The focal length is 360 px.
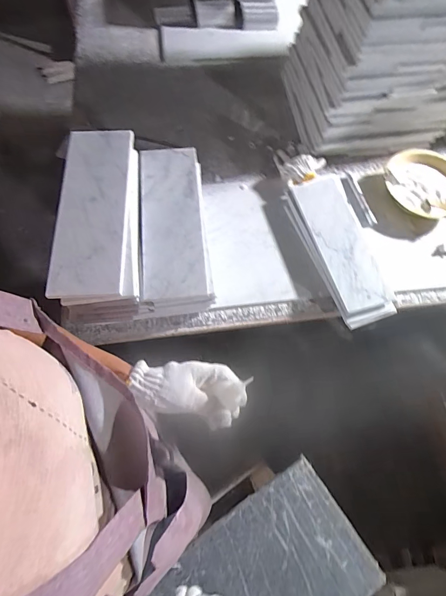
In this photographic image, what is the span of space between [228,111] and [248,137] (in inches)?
3.71

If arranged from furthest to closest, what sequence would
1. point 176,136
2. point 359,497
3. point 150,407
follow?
1. point 359,497
2. point 176,136
3. point 150,407

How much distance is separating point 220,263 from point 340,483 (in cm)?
126.4

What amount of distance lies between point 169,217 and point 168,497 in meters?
0.435

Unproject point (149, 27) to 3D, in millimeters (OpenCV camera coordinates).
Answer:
(-231, -854, 1122)

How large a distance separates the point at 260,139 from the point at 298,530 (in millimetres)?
886

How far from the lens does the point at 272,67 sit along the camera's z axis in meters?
1.011

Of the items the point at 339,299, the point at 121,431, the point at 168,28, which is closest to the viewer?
the point at 121,431

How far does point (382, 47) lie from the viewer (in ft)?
2.197

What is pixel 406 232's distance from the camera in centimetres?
79.8

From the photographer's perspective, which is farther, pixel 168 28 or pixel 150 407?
pixel 168 28

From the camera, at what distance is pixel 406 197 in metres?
0.809

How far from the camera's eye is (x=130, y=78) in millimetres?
1016

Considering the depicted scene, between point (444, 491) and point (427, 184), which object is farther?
point (444, 491)

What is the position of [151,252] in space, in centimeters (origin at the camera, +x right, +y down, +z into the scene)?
(-11.9, -7.6, 59.5)

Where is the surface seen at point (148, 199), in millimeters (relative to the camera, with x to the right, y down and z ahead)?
(-133, -176, 637)

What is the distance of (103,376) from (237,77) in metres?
0.992

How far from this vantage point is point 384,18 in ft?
2.071

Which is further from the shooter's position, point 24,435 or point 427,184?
point 427,184

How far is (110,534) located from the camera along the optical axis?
264mm

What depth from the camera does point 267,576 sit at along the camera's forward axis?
0.667 m

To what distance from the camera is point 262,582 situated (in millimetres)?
663

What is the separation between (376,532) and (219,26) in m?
1.857
